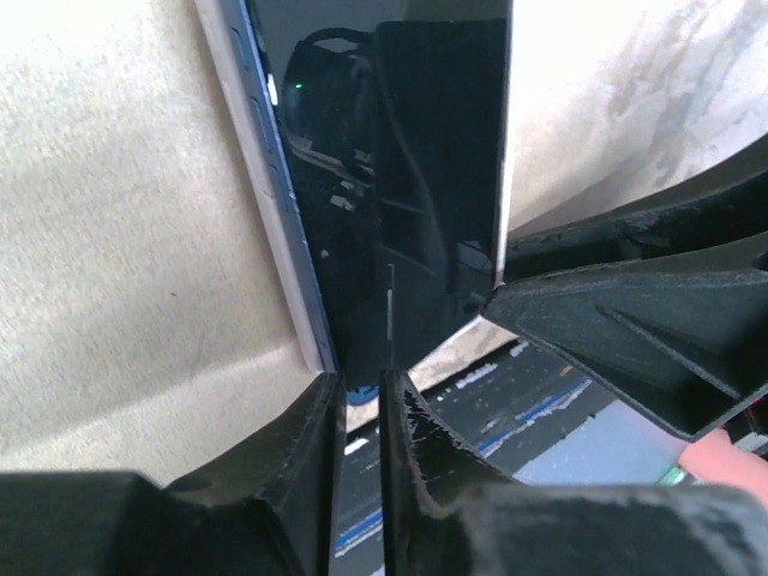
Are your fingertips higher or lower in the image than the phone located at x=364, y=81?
lower
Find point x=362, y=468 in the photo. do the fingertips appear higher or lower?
higher
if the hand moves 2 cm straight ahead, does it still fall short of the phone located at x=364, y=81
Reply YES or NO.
YES
